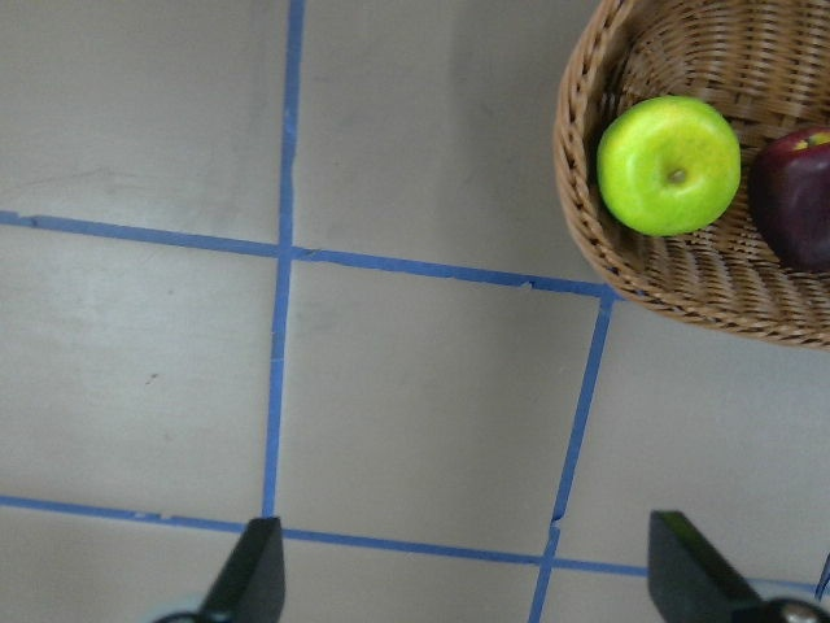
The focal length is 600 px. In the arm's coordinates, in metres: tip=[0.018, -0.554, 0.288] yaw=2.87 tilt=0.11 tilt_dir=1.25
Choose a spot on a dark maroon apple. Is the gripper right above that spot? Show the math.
Dark maroon apple: pixel (787, 184)
Going straight down, the gripper lands at: (436, 304)
Offset right in the picture ≈ 0.205 m
Offset up in the picture ≈ 0.082 m
Picture right, in the arm's axes = (cos(yaw), sin(yaw)) = (cos(2.87), sin(2.87)) = (-0.963, 0.268)
Picture up, in the arm's axes = (-sin(yaw), cos(yaw)) = (-0.268, -0.963)
Move = offset right × picture right + offset up × picture up = 0.205 × (-0.963, 0.268) + 0.082 × (-0.268, -0.963) = (-0.219, -0.024) m
Target = tip + move = (0.018, -0.554) + (-0.219, -0.024) = (-0.201, -0.578) m
Length of the move = √((-0.219)² + (-0.024)²) = 0.220 m
Lined up (within 0.02 m)? 0.220 ≥ 0.02, so no
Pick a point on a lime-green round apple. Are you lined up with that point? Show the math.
Lime-green round apple: pixel (669, 152)
Going straight down, the gripper lands at: (436, 304)
Offset right in the picture ≈ 0.131 m
Offset up in the picture ≈ 0.102 m
Picture right, in the arm's axes = (cos(yaw), sin(yaw)) = (cos(2.87), sin(2.87)) = (-0.963, 0.268)
Picture up, in the arm's axes = (-sin(yaw), cos(yaw)) = (-0.268, -0.963)
Move = offset right × picture right + offset up × picture up = 0.131 × (-0.963, 0.268) + 0.102 × (-0.268, -0.963) = (-0.153, -0.063) m
Target = tip + move = (0.018, -0.554) + (-0.153, -0.063) = (-0.135, -0.617) m
Length of the move = √((-0.153)² + (-0.063)²) = 0.165 m
Lined up (within 0.02 m)? 0.165 ≥ 0.02, so no
